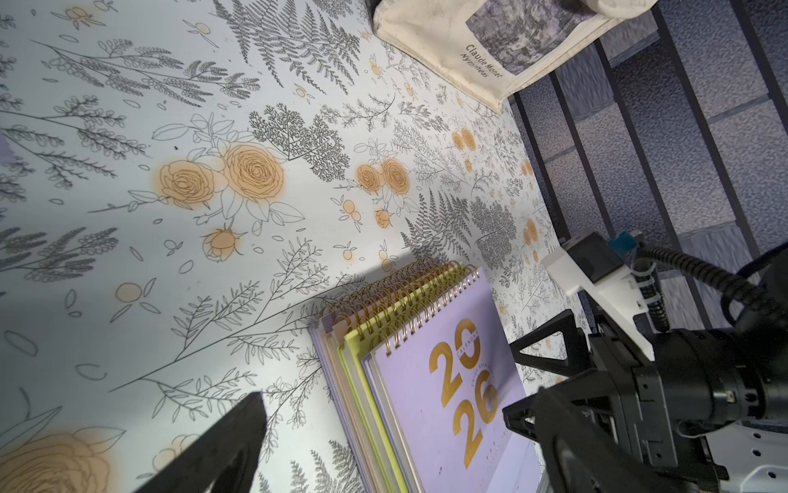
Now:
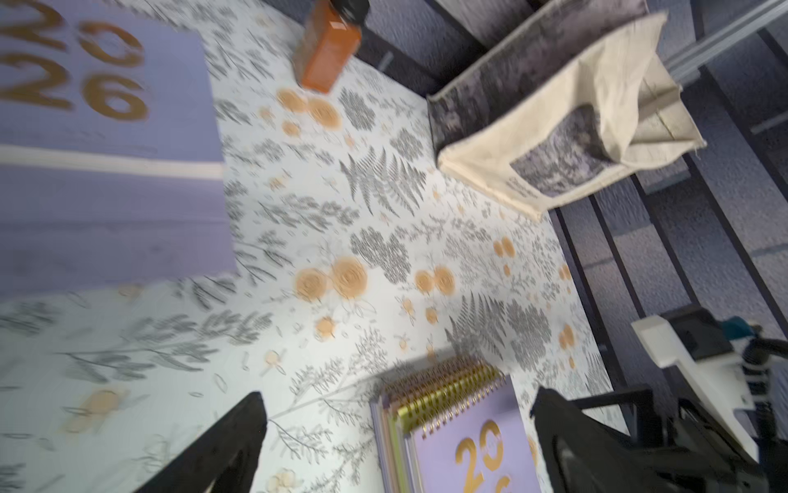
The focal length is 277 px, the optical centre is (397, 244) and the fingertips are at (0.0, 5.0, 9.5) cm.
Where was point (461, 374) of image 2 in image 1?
[423, 279]
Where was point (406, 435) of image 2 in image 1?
[365, 357]
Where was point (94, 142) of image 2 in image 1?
out of view
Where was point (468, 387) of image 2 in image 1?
[437, 288]
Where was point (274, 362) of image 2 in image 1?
[136, 299]
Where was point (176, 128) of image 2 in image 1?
out of view
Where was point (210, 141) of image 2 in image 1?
out of view
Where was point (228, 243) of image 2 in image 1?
out of view
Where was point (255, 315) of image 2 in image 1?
[81, 233]
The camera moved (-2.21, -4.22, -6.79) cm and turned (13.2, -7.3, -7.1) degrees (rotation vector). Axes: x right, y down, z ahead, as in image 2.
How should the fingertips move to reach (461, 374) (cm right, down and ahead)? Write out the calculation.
In image 1: (423, 279)
Lens distortion: small, but non-square pixels can throw off triangulation
Depth ≈ 29.1 cm
Right of the camera ≈ 6.6 cm
Down from the camera ≈ 12.8 cm
Offset = (right, down, depth) - fingertips = (6.6, 12.8, 29.1) - (0.0, 5.0, 9.5) = (6.6, 7.8, 19.6) cm
Is that point where the fingertips would close? no
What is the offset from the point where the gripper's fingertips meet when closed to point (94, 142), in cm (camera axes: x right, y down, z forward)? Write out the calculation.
In image 1: out of view, so can't triangulate
Depth ≈ 18.0 cm
Right of the camera ≈ -19.8 cm
Down from the camera ≈ -6.3 cm
Offset = (right, down, depth) - fingertips = (-19.8, -6.3, 18.0) - (0.0, 5.0, 9.5) = (-19.8, -11.3, 8.5) cm
Is that point where the fingertips would close? no
